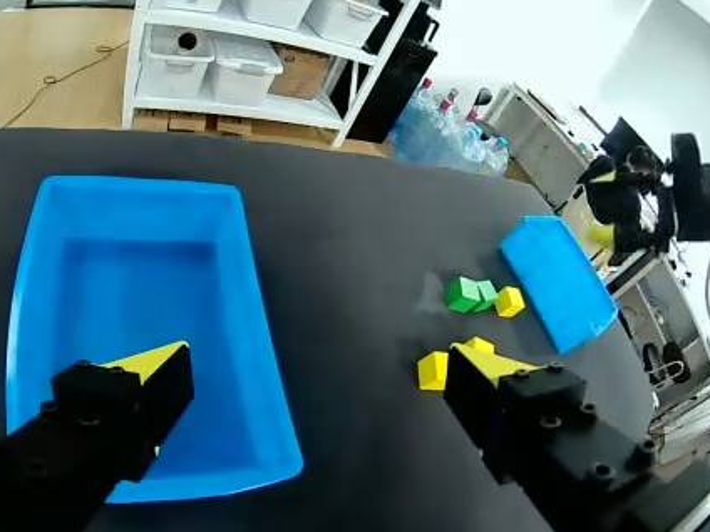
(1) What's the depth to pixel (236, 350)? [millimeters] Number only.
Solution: 255
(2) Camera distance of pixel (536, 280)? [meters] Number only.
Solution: 0.513
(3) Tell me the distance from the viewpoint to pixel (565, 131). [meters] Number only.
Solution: 2.160
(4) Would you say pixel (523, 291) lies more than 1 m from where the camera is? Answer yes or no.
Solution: no
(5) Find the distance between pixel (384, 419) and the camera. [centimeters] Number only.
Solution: 30.0
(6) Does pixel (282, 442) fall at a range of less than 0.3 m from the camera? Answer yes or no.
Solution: yes
